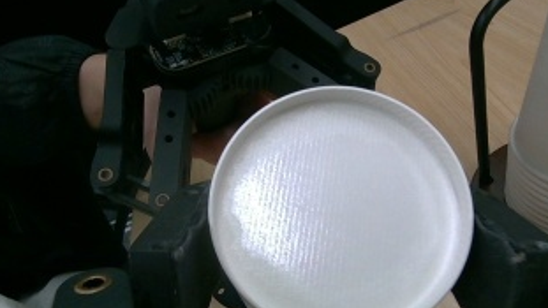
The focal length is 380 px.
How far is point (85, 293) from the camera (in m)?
0.06
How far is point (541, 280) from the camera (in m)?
0.07
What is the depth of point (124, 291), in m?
0.06
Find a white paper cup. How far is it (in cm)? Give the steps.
Position in the image: (342, 213)
Opposite edges: (223, 269), (455, 160)
Apparent size = √((455 - 223)² + (269 - 160)²) = 256 px
True size ≈ 5.3 cm
Distance from the camera = focal length · true size / apparent size = 380 · 5.3 / 256 = 7.9 cm
